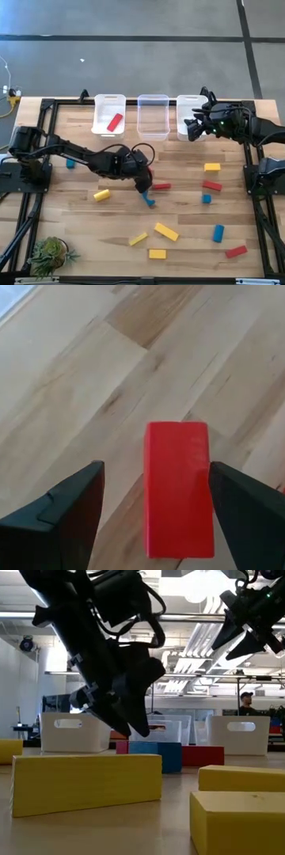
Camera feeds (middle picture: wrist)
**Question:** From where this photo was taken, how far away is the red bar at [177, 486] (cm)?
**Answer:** 11.4 centimeters

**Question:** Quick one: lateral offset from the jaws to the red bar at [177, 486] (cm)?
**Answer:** right by 0.8 centimeters

